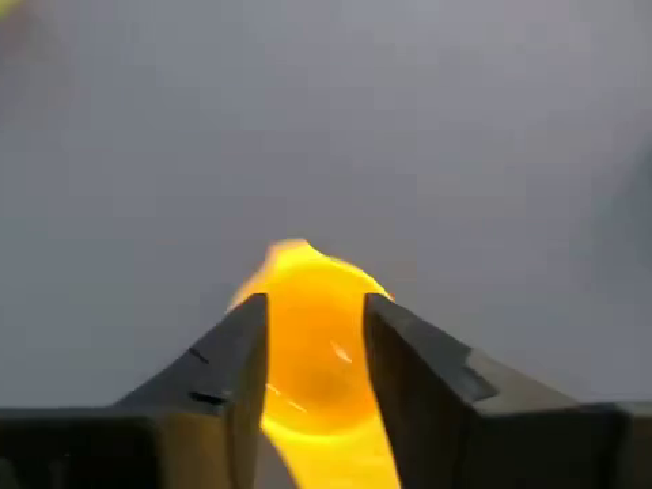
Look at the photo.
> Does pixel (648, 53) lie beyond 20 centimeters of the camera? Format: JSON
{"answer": true}
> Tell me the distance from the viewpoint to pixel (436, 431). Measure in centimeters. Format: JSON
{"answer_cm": 6.8}
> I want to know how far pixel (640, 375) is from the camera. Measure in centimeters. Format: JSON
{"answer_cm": 23.5}
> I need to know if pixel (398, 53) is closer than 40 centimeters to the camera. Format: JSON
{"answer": true}
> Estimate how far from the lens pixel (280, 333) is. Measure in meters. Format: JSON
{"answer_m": 0.185}
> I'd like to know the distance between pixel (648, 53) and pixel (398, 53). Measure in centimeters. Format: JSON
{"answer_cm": 16.2}
